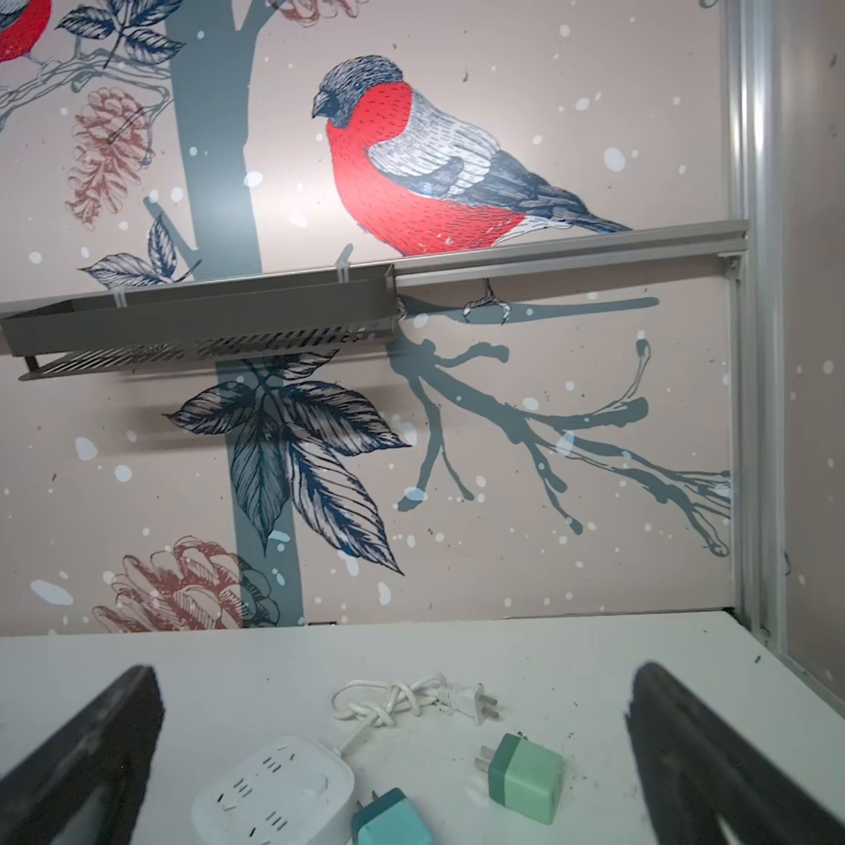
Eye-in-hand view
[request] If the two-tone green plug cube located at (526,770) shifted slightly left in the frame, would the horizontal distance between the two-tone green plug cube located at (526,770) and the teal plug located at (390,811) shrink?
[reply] Yes.
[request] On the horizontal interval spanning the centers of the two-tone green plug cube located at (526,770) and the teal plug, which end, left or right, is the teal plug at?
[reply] Left.
